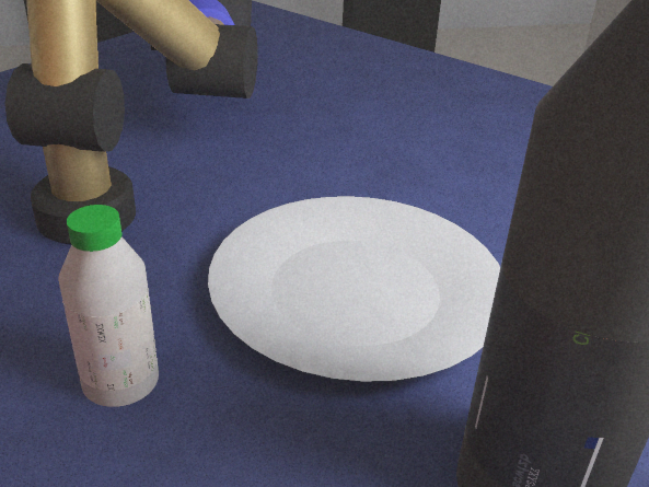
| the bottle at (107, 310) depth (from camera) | 42.1 centimeters |
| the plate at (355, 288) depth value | 57.2 centimeters |
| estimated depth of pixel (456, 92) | 90.8 centimeters |
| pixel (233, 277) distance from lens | 56.1 centimeters |
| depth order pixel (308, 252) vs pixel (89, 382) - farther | Pixel (308, 252) |
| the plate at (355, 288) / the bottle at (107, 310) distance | 21.5 centimeters |
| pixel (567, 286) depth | 30.4 centimeters |
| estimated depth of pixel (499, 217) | 67.3 centimeters |
